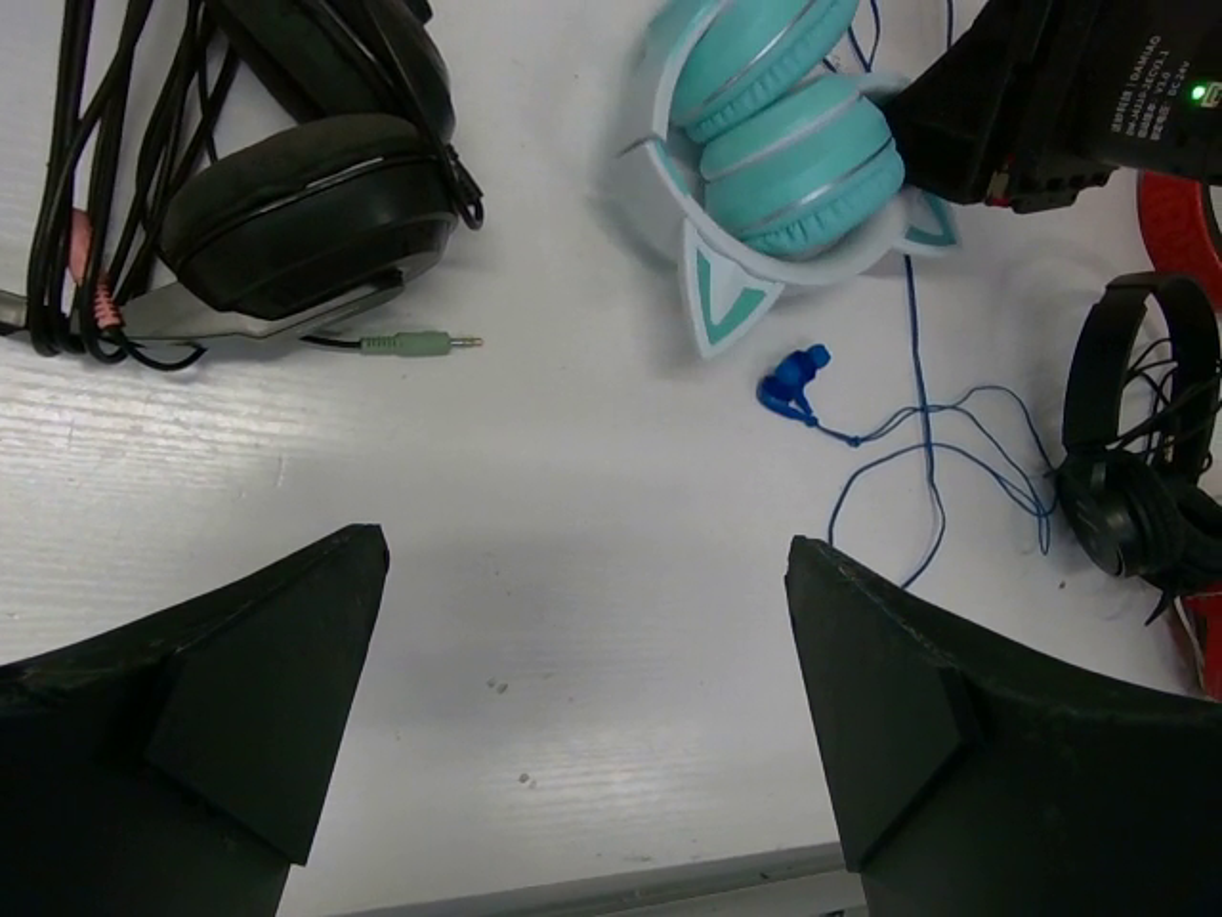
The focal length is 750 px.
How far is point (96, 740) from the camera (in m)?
0.068
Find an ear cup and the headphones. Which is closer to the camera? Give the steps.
Ear cup: pixel (812, 167), depth ≈ 27.4 cm
Headphones: pixel (1142, 520), depth ≈ 37.3 cm
Compare the depths: 27.4 < 37.3
Closer to the camera: ear cup
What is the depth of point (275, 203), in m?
0.201
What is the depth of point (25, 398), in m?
0.236
